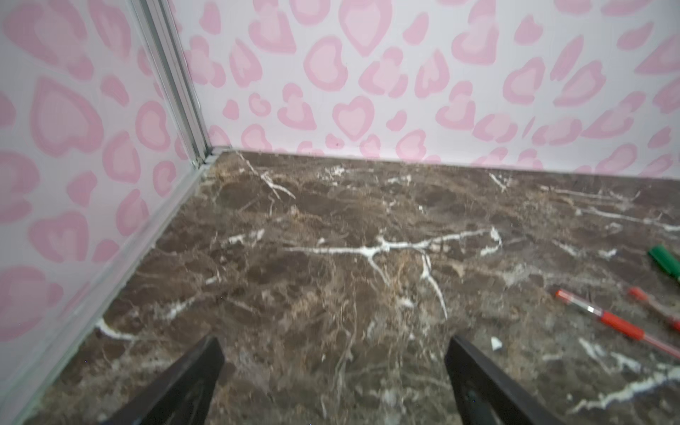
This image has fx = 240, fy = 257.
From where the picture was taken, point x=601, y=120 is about 0.401m away.
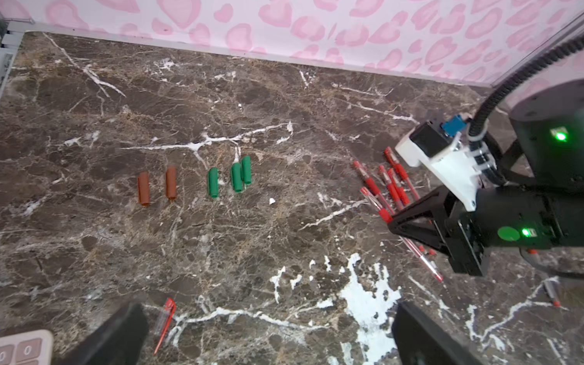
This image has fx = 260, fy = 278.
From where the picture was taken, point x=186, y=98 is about 0.418m away.
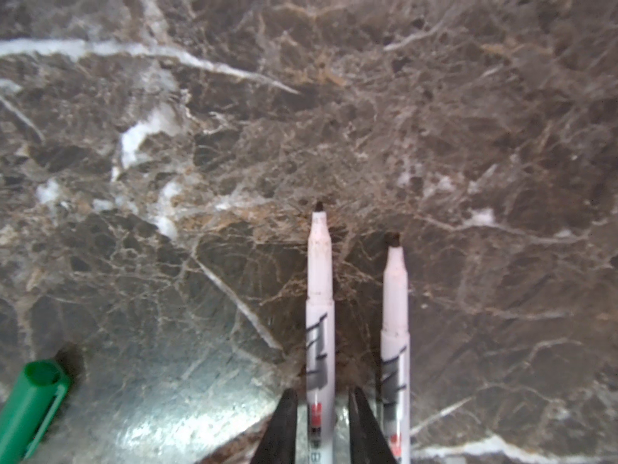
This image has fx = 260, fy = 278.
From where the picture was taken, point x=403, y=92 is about 0.093m away.
